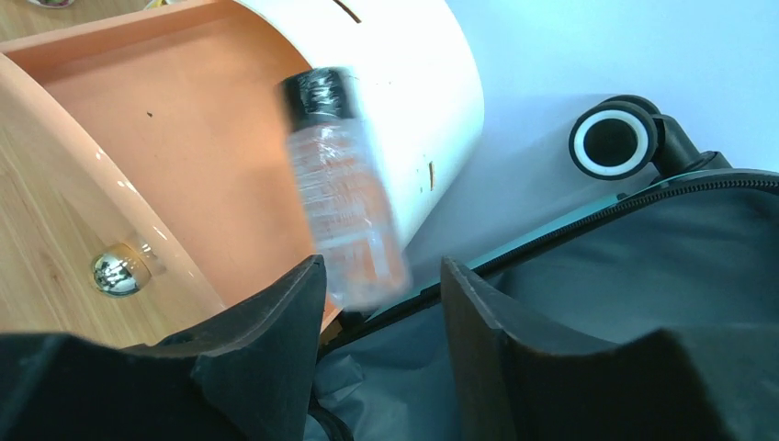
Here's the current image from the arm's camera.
(1) If the black suitcase wheel seen at (614, 140) tows the black cap seen at (318, 96) behind it, which way is the pair heading in the image, right or left?
Solution: right
(2) Does reaching the black cap seen at (318, 96) with the camera take a longer move than reaching the black suitcase wheel seen at (614, 140)?
Solution: no
(3) For the black suitcase wheel seen at (614, 140) to stay on its side of the gripper but get farther away, must it move left or right in the camera's view?
Solution: right
(4) In a re-render with exponential distance fog, which would show stronger contrast, the black suitcase wheel seen at (614, 140) or the black cap seen at (318, 96)?
Solution: the black cap
